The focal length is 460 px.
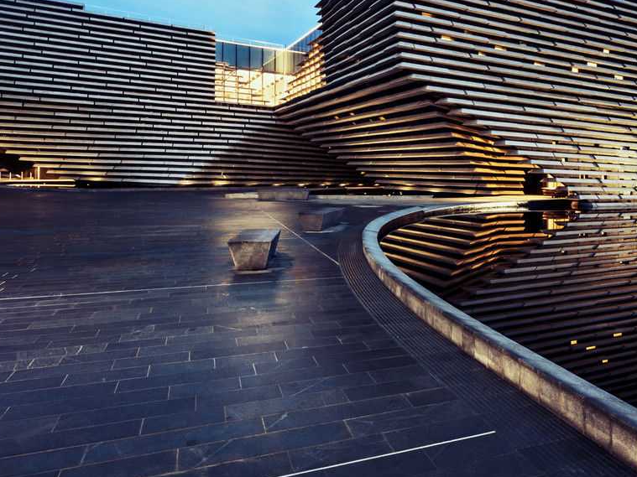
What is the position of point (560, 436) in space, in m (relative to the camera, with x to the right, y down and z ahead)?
(1.66, 1.35, 3.01)

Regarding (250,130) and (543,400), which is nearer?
(543,400)

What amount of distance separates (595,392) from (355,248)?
24.9ft

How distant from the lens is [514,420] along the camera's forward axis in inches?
128

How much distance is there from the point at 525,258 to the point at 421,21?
21.9 meters

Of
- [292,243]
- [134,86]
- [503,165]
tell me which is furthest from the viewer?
[134,86]

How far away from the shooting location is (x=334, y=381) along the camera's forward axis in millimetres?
4019

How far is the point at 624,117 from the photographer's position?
33323 millimetres

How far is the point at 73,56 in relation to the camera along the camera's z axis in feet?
128

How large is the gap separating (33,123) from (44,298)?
3840 centimetres

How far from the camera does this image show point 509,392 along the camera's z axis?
3.65m

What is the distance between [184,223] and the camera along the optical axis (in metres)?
16.2

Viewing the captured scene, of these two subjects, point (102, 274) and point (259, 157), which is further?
point (259, 157)

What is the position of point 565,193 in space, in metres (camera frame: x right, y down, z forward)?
(18.62, -3.40, 32.53)

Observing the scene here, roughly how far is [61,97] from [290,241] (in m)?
34.9

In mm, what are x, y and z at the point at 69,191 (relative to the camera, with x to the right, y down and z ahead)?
(-18393, -3599, 37101)

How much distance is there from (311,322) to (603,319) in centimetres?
581

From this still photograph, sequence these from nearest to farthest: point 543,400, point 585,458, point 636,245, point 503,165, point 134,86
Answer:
point 585,458, point 543,400, point 636,245, point 503,165, point 134,86

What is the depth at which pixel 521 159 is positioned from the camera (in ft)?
103

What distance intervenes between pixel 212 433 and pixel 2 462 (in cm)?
120

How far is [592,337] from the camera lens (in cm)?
731

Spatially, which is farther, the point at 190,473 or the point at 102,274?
the point at 102,274

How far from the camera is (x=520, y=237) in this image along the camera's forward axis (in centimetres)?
1560
